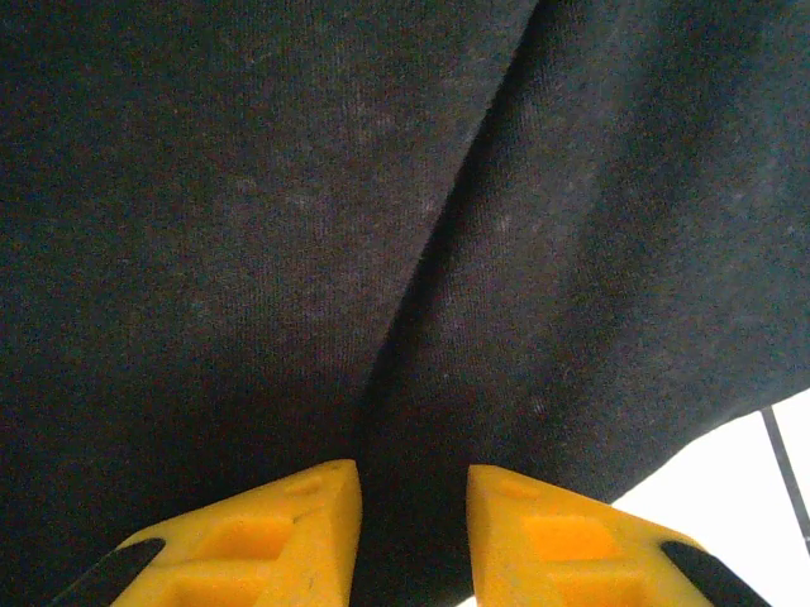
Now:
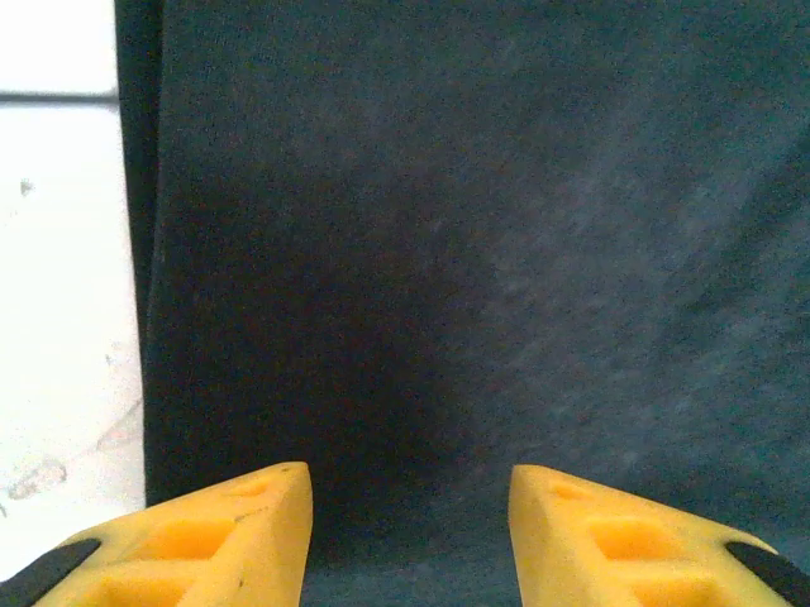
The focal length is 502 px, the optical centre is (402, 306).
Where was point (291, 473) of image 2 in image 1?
on the gripper
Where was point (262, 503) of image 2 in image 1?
on the gripper
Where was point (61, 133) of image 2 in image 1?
out of view
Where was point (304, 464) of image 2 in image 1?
on the gripper
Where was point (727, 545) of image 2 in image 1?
on the gripper
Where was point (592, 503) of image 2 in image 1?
on the gripper
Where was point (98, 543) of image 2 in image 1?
on the gripper
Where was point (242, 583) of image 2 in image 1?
on the gripper
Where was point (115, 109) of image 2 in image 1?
out of view
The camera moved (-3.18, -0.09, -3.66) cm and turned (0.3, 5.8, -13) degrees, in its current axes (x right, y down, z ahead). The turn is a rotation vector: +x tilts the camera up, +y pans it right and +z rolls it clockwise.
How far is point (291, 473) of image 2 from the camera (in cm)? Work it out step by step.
Match in image 1: it moves with the camera, so can't triangulate
Depth by eye: about 8.4 cm
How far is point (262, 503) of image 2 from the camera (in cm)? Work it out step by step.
Match in image 1: it moves with the camera, so can't triangulate
Depth by eye: about 7.4 cm
